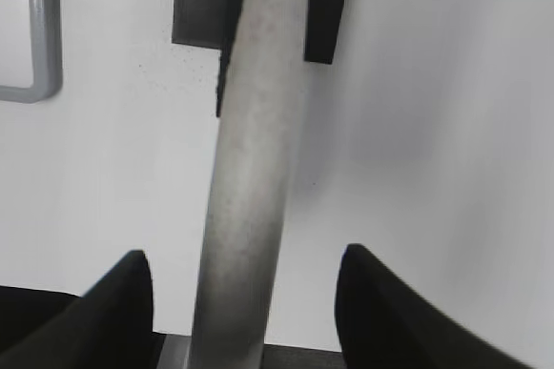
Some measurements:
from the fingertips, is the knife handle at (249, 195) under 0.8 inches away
No.
